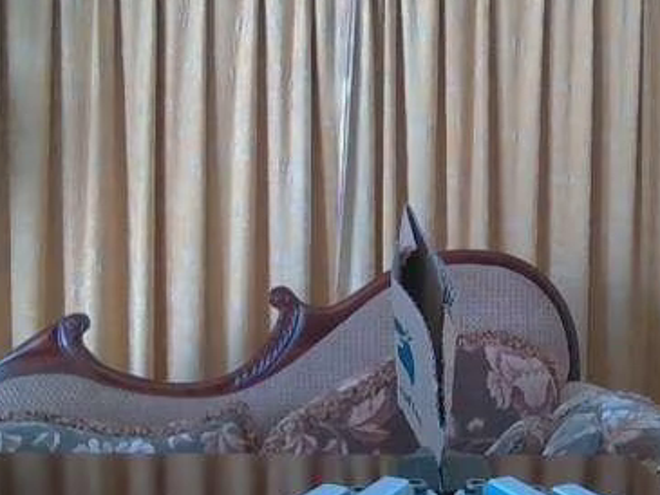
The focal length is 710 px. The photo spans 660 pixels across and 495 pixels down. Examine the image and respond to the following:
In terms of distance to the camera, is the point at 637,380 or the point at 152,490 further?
the point at 637,380

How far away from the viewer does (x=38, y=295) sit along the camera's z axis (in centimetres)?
250.2

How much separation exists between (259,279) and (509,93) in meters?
1.086

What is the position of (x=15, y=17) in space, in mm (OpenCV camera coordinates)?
(-1044, -766, 2538)

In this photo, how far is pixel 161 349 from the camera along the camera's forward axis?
247.8 centimetres

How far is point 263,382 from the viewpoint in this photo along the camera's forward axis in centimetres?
189.8

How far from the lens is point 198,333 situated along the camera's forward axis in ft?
7.975

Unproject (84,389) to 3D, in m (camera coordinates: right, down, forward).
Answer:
(-0.638, 0.374, 1.886)

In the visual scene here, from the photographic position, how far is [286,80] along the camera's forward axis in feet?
8.110

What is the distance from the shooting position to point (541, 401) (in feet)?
5.166

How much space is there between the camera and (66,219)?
2.521 metres

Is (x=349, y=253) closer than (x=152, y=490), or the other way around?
(x=152, y=490)

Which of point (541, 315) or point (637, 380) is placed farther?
point (637, 380)

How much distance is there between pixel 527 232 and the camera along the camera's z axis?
243.0cm

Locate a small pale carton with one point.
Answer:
(422, 342)

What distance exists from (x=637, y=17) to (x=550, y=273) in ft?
3.131

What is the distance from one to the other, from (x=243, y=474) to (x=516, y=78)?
212.7 cm

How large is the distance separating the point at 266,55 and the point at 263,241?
632 millimetres
